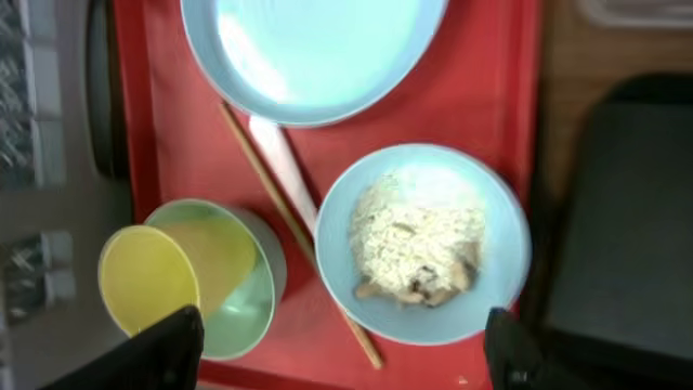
[request] How far forward along the gripper's axis does the bowl @ 421,244 sit relative to the gripper's fingertips, in centimeters?
[reply] Looks like 13.0 centimetres.
[request] In this wrist-cam shot, is the bowl @ 421,244 on the left or the right side of the fingers?
[reply] My answer: right.
